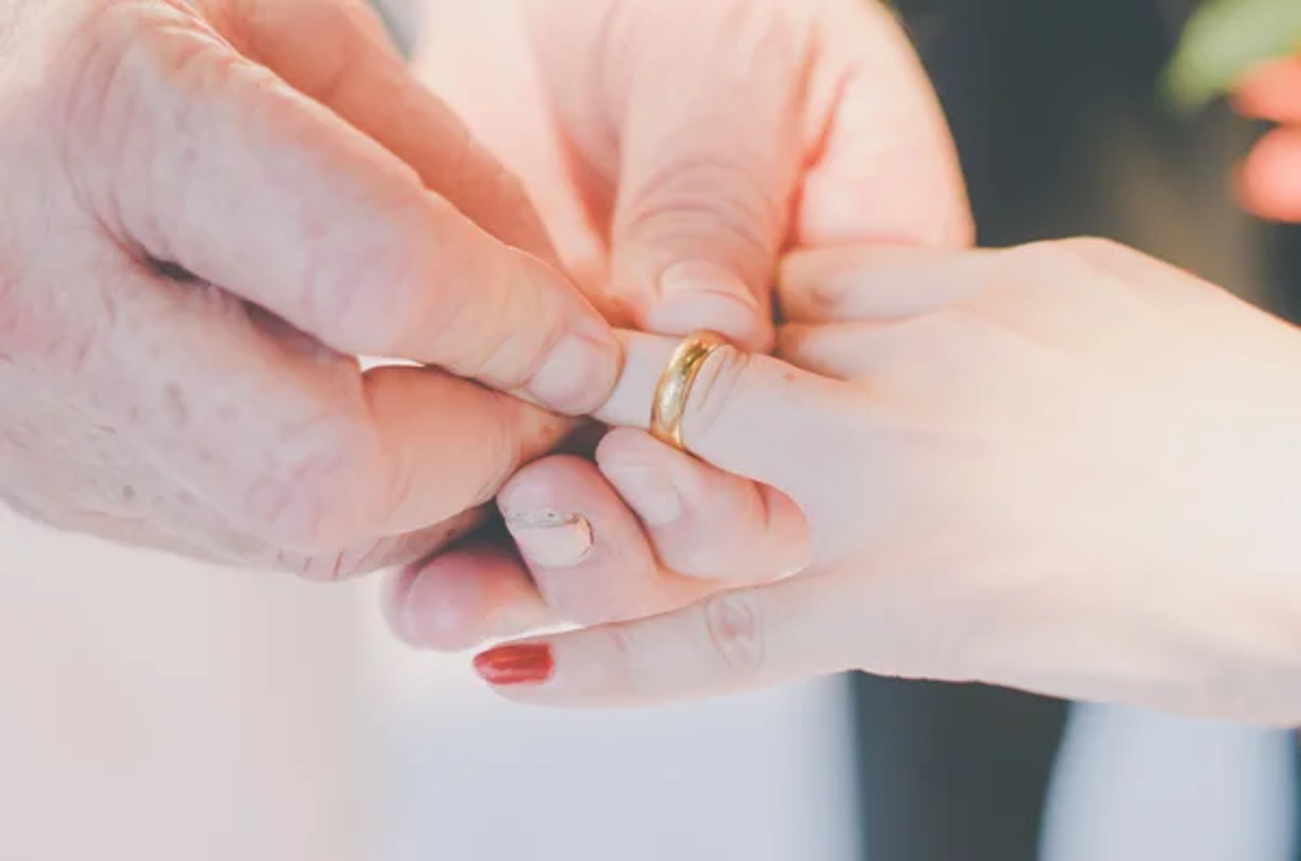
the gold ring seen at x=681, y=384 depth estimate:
33.4 cm
